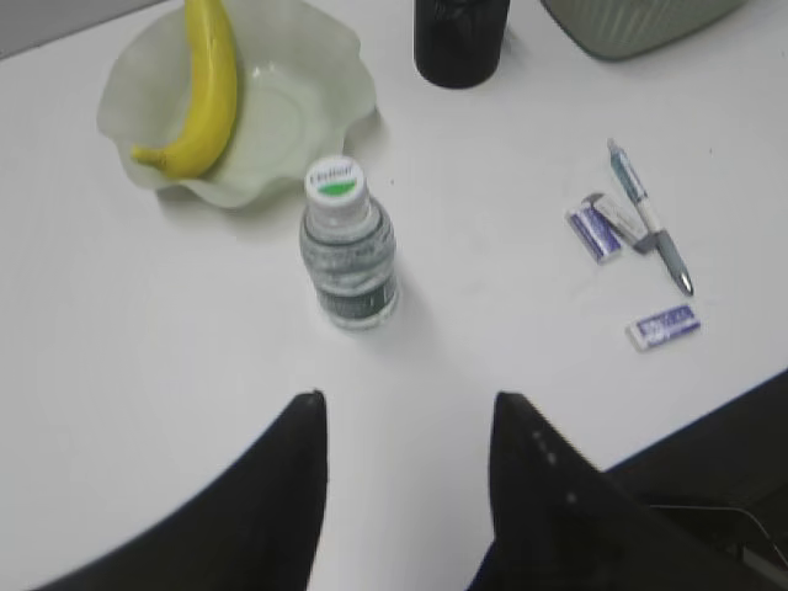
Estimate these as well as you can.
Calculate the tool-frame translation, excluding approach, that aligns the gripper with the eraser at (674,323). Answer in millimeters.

Shift 196 millimeters right and 115 millimeters down.

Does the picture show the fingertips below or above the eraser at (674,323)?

In the picture, the fingertips are below the eraser at (674,323).

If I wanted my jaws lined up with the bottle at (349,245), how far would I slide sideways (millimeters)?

I'd say 30 millimeters left.

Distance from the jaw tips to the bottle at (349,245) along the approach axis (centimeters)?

22.2 centimeters forward.

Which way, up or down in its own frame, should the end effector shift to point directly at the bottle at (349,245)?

Move down.

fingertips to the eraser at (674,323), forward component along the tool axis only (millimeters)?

Around 298 millimeters forward.

